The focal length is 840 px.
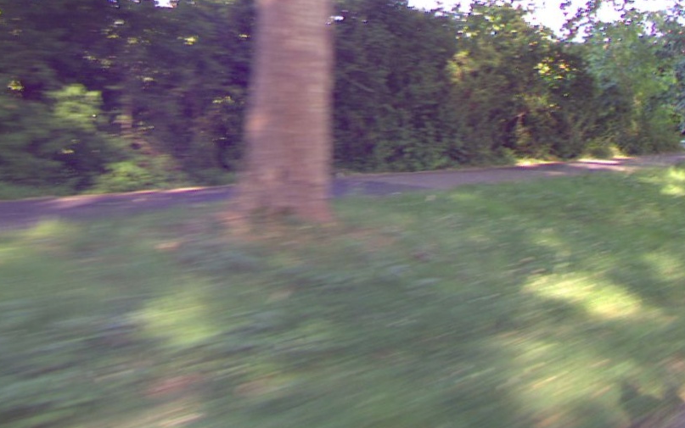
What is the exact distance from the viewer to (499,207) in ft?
34.7

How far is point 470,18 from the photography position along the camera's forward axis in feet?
71.3

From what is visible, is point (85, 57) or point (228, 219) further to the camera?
point (85, 57)

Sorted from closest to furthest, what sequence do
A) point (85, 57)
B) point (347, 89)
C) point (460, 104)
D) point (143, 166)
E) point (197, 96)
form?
point (143, 166) → point (85, 57) → point (197, 96) → point (347, 89) → point (460, 104)

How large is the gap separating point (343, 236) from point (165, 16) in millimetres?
10951

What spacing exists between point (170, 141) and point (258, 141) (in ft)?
23.5

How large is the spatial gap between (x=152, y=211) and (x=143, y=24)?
22.7 ft

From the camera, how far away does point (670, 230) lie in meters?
9.86

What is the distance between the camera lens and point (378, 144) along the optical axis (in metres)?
18.4

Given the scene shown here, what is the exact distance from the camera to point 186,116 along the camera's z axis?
1618 centimetres

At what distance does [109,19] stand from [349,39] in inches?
208

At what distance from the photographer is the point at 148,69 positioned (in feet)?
46.0

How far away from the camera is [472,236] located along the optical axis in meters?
7.96

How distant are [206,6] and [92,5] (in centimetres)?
239

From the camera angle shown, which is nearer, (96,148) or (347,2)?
(96,148)

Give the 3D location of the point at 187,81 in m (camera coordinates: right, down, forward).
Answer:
(-2.71, -2.21, 14.49)

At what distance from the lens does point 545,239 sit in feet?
28.4

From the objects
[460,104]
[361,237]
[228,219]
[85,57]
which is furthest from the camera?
[460,104]

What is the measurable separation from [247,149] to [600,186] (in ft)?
23.2

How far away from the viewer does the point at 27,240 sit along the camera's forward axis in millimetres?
7223

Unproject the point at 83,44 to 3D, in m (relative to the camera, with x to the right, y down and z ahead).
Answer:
(-4.83, -3.03, 15.12)

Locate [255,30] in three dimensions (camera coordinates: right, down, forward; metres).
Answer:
(-0.86, -1.76, 8.34)

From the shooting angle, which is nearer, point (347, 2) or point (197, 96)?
point (197, 96)
